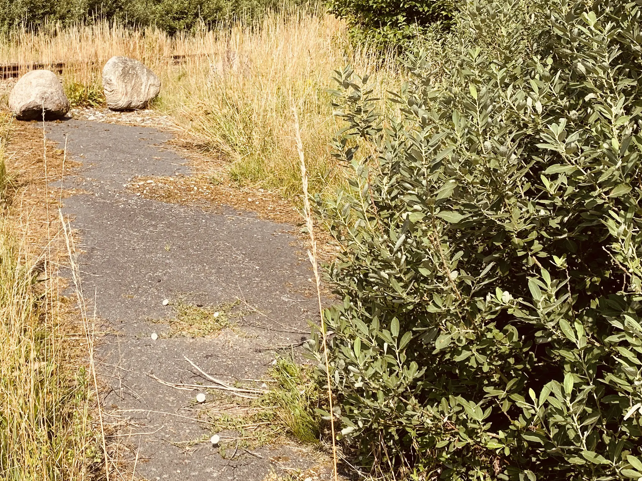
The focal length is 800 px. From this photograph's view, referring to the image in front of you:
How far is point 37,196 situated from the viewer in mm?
6103

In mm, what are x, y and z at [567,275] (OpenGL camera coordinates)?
(609, -85, -2136)

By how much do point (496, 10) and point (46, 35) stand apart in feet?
39.2

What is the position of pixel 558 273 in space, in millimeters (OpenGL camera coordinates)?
(640, -87, -2335)

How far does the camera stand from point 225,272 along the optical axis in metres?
4.79

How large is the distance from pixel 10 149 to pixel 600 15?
675 cm

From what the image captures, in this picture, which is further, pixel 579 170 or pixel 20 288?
pixel 20 288

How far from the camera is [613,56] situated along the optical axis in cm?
213

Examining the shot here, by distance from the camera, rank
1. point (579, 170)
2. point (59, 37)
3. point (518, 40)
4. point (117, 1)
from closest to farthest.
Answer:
point (579, 170), point (518, 40), point (59, 37), point (117, 1)

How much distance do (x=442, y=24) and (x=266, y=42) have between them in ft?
7.68

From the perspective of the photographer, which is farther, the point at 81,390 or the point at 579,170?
the point at 81,390

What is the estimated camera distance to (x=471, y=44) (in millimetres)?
4163

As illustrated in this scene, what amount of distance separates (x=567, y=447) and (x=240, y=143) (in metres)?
6.00

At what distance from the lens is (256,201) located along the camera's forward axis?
6410 mm

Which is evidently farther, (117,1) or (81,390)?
(117,1)

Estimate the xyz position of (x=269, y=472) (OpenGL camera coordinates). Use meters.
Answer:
(-0.18, -0.80, -2.80)

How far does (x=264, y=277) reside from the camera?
4758 mm

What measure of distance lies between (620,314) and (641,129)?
438 mm

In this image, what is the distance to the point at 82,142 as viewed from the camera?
337 inches

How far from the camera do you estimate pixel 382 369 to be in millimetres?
2447

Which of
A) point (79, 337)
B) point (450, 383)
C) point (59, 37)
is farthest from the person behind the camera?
point (59, 37)

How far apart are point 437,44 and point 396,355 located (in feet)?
12.2

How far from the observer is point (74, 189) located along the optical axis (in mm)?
6397
